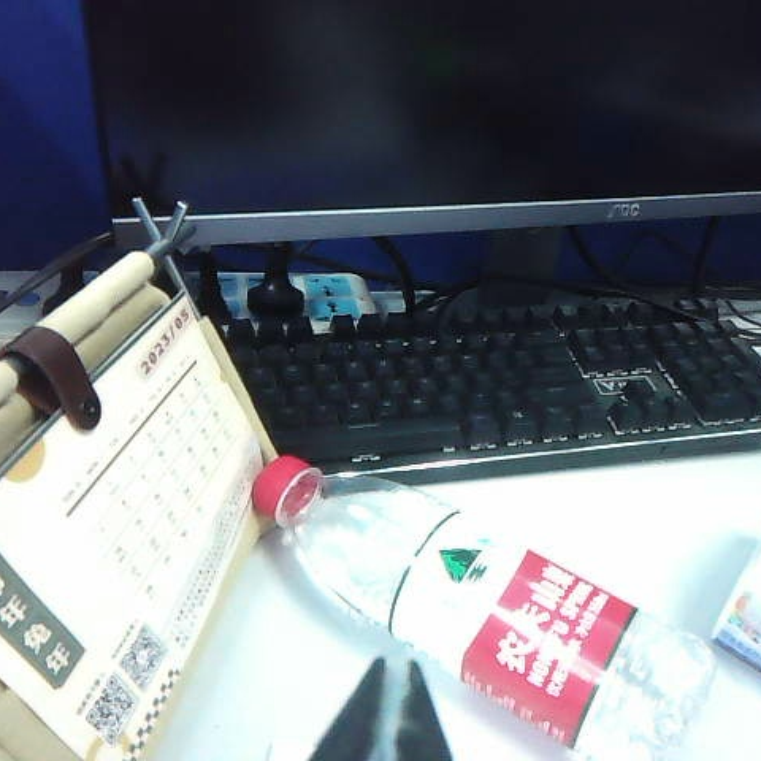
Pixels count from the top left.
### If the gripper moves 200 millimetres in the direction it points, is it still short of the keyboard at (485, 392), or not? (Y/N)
Y

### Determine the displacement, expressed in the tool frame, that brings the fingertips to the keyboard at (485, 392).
right by 0.02 metres, then down by 0.15 metres, then forward by 0.33 metres

